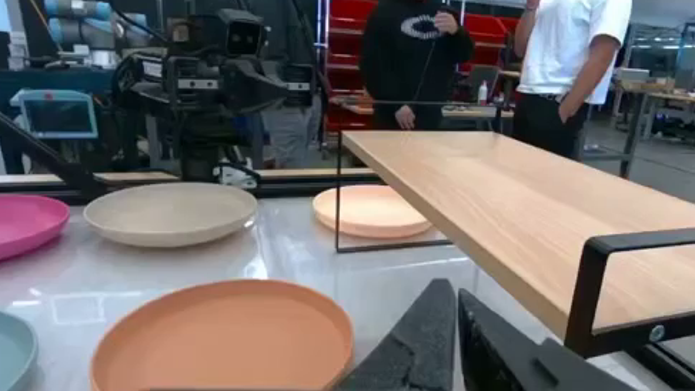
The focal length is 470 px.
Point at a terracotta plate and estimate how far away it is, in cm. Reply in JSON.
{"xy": [240, 334], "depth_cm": 37.5}
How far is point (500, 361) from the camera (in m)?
0.070
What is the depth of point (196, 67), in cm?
53.5
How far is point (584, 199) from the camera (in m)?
0.323
